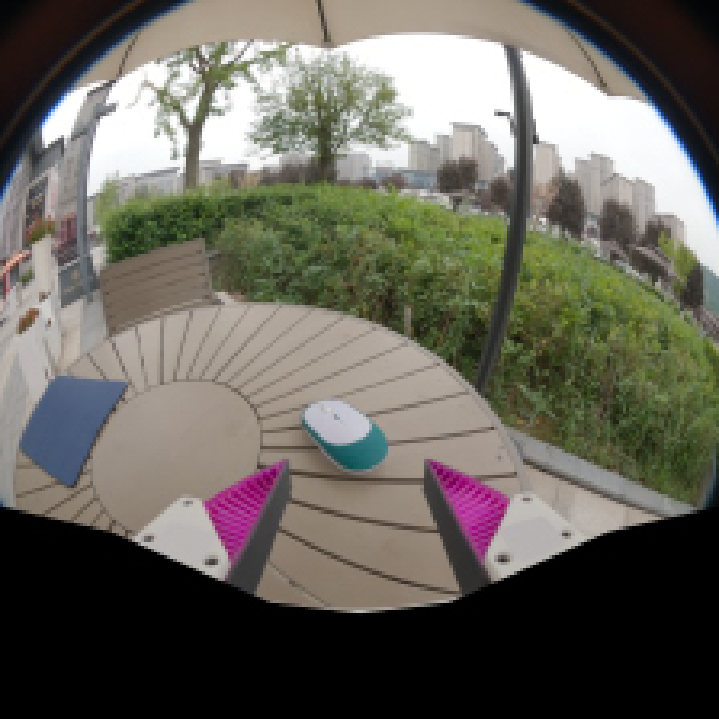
Measured from the camera, the point at (187, 232) sits behind the point at (348, 348) by 217.5 cm.
From the viewpoint of this photo, the point at (187, 447) is 25.0 cm away.
Along the camera's viewing axis, the point at (351, 518) is 20.9 cm out.
